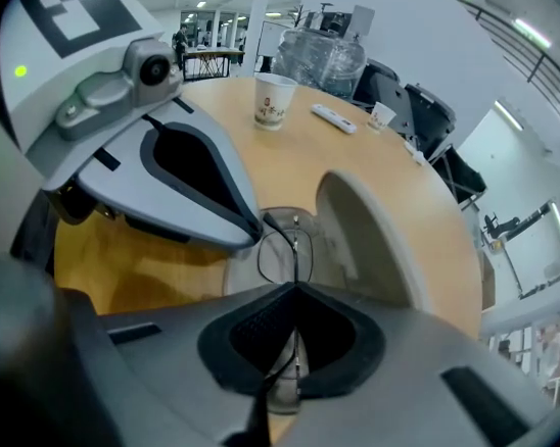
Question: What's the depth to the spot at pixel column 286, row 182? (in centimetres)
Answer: 20.2 centimetres

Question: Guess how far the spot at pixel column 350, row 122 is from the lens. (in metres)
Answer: 0.322 metres

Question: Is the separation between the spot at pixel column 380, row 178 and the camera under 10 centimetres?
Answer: no

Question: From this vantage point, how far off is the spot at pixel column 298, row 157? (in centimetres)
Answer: 23.4 centimetres

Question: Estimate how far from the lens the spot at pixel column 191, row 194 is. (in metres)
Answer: 0.075 metres

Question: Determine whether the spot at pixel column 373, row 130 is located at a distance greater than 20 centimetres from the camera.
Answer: yes

